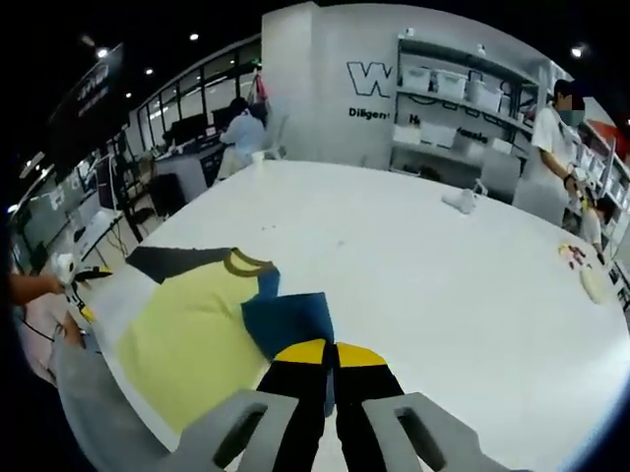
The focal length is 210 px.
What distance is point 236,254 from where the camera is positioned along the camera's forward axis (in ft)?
1.62

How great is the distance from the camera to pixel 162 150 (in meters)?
3.32

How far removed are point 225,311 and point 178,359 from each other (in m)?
0.15

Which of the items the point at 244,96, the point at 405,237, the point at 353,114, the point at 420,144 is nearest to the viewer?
the point at 405,237

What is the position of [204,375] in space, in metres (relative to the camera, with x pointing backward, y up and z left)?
(-0.262, -0.223, 0.212)

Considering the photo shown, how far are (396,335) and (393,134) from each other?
1905 millimetres

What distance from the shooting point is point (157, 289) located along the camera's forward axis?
391mm

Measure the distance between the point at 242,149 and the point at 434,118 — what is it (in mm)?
2173

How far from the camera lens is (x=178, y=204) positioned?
2.18m

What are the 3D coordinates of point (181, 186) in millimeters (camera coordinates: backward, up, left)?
(-2057, 748, 1812)

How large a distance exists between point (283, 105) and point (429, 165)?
1924 millimetres

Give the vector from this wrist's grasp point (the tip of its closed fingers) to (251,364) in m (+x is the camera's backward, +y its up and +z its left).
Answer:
(-0.162, -0.141, 0.137)

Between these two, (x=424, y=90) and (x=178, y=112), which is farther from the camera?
(x=178, y=112)

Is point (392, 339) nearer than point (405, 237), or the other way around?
point (392, 339)

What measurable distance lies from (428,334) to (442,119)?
8.091ft

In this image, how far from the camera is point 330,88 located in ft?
6.62

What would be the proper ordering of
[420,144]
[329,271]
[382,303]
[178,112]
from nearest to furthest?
[382,303]
[329,271]
[420,144]
[178,112]

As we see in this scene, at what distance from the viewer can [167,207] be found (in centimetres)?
217.4

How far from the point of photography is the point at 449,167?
201.6cm

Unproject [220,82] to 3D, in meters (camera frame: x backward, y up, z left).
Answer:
(-2.615, 3.098, 1.999)

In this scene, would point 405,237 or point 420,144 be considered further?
point 420,144

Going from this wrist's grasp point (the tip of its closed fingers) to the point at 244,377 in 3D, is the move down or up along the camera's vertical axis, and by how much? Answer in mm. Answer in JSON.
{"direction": "down", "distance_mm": 159}

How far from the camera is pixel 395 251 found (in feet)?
1.65

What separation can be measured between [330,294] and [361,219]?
0.28m

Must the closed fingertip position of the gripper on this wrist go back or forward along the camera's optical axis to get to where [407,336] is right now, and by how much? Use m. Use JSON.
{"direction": "forward", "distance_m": 0.201}

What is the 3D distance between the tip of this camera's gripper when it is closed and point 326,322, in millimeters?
13

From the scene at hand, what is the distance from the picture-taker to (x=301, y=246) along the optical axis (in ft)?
1.71
